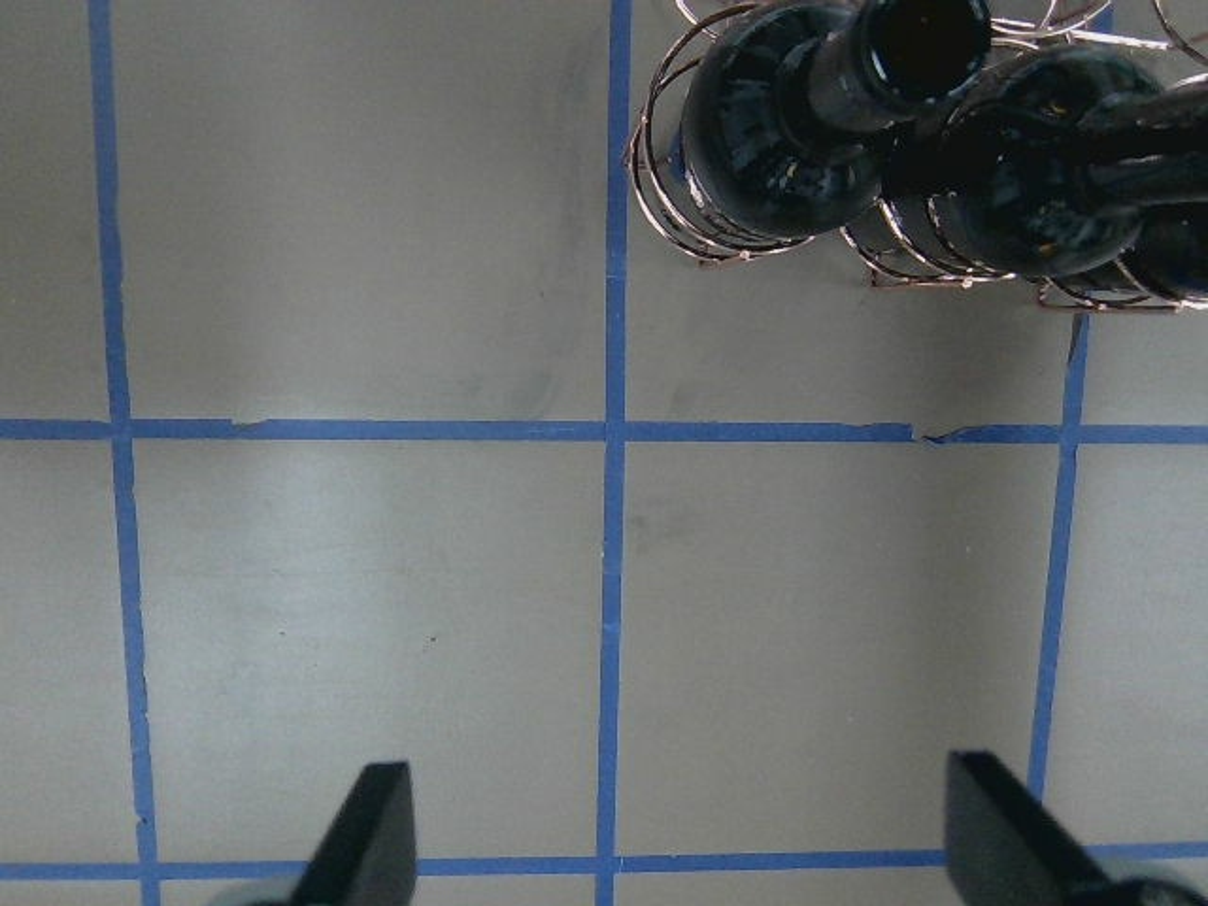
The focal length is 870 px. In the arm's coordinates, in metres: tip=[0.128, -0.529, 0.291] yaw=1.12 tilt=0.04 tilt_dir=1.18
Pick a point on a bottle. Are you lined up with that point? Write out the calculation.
Bottle: at (1042, 174)
Spot straight below the gripper: (609, 516)
Gap right in the image: about 0.126 m
Gap up in the image: about 0.131 m
Image right, in the arm's axes = (cos(yaw), sin(yaw)) = (cos(1.12), sin(1.12)) = (0.436, 0.900)
Image up, in the arm's axes = (-sin(yaw), cos(yaw)) = (-0.900, 0.436)
Move = gap right * image right + gap up * image up = 0.126 * (0.436, 0.900) + 0.131 * (-0.900, 0.436) = (-0.063, 0.171) m
Goal = tip + move = (0.128, -0.529) + (-0.063, 0.171) = (0.065, -0.358) m
Distance to move = sqrt((-0.063)^2 + 0.171^2) = 0.182 m
Lined up (within 0.02 m)? 0.182 >= 0.02, so no
